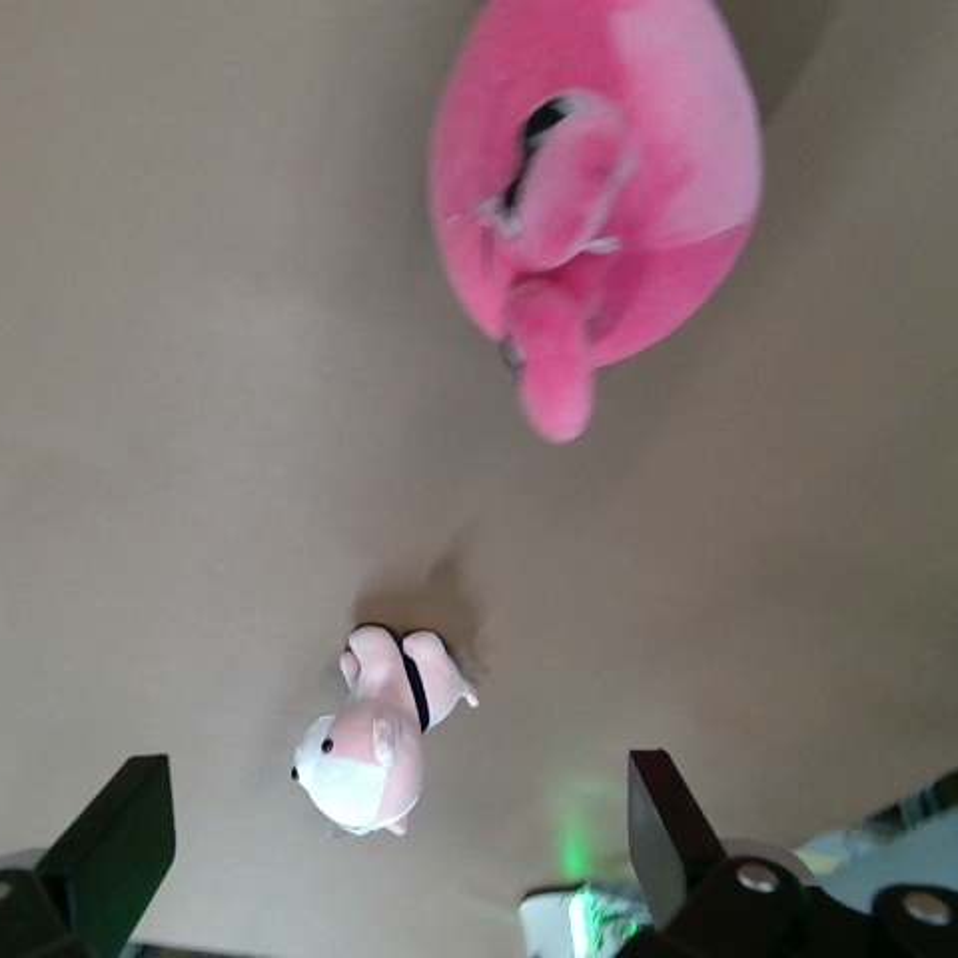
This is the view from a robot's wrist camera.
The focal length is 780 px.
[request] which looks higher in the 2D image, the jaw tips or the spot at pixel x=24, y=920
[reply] The jaw tips
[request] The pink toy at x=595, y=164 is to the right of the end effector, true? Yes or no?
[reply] Yes
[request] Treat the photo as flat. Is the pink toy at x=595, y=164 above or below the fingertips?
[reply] Above
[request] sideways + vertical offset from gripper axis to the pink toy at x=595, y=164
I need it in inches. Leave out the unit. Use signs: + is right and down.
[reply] (2.3, -5.9)
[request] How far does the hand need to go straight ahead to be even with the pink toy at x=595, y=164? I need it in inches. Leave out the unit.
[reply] 4.0
